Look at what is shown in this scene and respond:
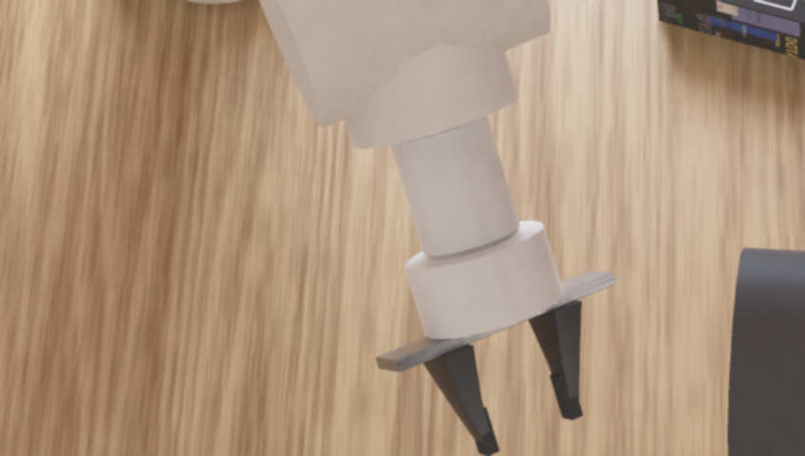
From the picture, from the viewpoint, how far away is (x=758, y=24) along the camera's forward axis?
167.8cm

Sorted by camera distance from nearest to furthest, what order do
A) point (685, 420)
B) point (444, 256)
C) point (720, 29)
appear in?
point (444, 256) → point (685, 420) → point (720, 29)

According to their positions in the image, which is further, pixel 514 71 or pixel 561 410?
pixel 514 71

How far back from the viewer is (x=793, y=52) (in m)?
1.689

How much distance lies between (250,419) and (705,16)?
36.2 cm

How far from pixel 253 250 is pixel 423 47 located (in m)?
0.421

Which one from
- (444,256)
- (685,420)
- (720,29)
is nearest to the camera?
(444,256)

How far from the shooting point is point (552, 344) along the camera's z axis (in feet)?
4.418

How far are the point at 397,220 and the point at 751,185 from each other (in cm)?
20.7

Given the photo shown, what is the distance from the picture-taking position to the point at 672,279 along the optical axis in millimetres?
1629

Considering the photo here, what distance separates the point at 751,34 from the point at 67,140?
1.363 ft

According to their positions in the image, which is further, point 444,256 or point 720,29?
point 720,29

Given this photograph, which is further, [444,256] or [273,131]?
[273,131]

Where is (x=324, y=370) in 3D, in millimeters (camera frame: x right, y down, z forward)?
(-45, 81, 1629)

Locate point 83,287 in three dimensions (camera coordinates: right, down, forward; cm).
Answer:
(-18.7, 3.5, 167.8)

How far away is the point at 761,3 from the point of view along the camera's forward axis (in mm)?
1669

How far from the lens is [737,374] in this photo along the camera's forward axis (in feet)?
3.550

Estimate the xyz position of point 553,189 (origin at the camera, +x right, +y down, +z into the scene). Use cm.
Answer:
(8.8, -2.2, 166.9)

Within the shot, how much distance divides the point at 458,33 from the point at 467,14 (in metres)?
0.010

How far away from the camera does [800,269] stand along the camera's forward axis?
3.608 feet

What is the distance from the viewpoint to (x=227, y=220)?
1688mm

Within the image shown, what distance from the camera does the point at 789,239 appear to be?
5.354 ft

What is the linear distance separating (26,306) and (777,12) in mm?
471
